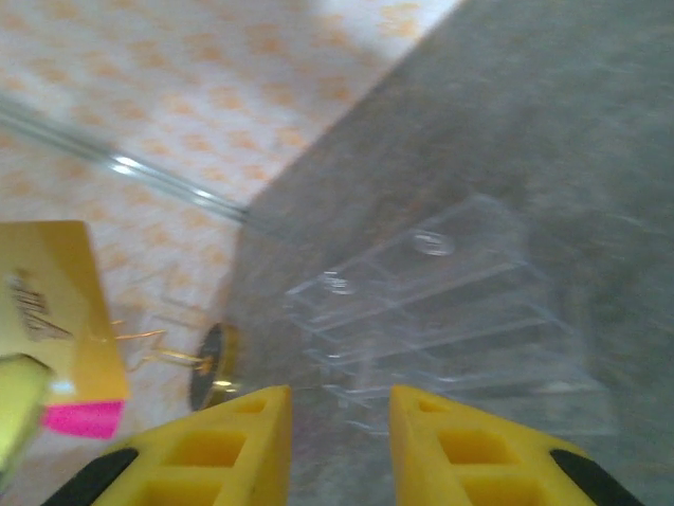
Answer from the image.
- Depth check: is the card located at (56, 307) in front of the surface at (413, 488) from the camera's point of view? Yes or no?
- No
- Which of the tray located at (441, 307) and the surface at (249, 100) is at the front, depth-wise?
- The tray located at (441, 307)
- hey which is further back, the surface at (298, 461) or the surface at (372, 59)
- The surface at (372, 59)
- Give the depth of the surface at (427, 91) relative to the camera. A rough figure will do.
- 0.47 m
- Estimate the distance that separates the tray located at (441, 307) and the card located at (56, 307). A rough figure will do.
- 0.21 m
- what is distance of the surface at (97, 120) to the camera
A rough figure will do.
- 0.76 m
